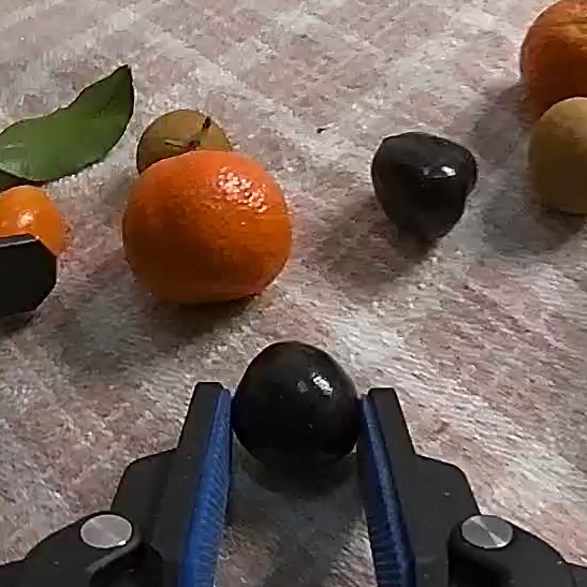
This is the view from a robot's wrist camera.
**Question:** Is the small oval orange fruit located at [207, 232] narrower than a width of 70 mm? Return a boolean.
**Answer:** True

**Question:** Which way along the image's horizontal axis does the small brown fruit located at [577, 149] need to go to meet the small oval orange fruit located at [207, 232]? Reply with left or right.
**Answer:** left

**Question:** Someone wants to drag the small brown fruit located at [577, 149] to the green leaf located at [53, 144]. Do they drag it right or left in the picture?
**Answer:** left

